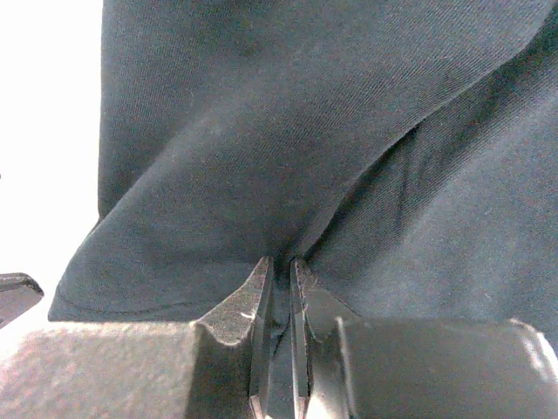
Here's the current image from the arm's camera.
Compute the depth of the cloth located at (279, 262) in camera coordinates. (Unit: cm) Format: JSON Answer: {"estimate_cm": 14.6}
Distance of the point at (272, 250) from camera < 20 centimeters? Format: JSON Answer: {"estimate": true}
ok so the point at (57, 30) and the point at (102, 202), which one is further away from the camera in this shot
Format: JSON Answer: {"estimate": "point at (102, 202)"}
